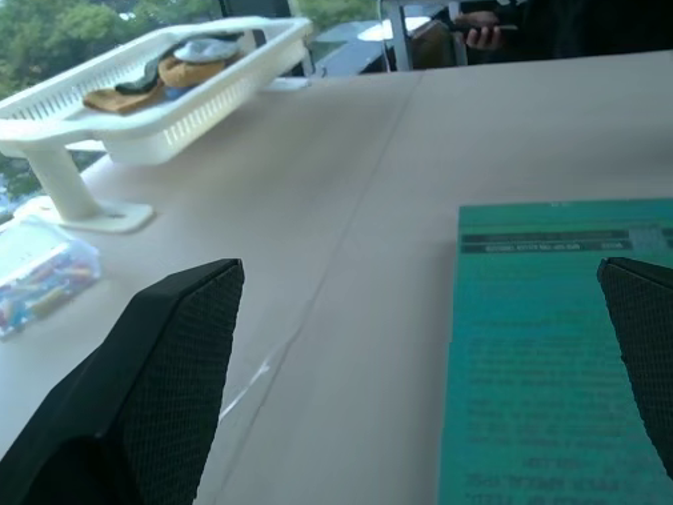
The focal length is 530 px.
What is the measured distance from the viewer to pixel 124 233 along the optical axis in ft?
1.585

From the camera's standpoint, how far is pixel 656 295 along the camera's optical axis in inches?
3.18

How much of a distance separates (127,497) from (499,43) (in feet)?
3.818

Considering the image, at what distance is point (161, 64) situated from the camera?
59.5 cm

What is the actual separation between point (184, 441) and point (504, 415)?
0.200 m

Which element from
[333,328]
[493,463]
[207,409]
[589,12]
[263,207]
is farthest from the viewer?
[589,12]

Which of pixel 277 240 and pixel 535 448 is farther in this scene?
pixel 277 240

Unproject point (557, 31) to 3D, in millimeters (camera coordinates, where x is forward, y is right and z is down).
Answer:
(908, 399, -400)

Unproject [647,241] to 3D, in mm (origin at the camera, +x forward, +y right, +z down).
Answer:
(318, 196, -7)

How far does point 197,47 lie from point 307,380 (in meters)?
0.436

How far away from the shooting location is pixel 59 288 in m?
0.420

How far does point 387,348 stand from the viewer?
12.30 inches

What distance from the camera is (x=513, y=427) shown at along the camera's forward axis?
0.235 metres

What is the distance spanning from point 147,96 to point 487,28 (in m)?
0.780

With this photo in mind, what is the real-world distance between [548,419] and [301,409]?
0.424ft

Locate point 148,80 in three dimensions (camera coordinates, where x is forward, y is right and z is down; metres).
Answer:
(0.577, -0.203, -0.187)

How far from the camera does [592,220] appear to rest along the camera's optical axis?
1.125 ft

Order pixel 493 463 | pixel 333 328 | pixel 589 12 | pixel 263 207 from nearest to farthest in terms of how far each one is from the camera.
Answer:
pixel 493 463 < pixel 333 328 < pixel 263 207 < pixel 589 12

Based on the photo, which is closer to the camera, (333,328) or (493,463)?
(493,463)

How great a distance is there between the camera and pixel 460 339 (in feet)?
0.939

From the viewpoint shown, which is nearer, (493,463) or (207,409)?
(207,409)

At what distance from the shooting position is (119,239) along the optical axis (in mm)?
480

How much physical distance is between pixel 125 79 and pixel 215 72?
12.9cm
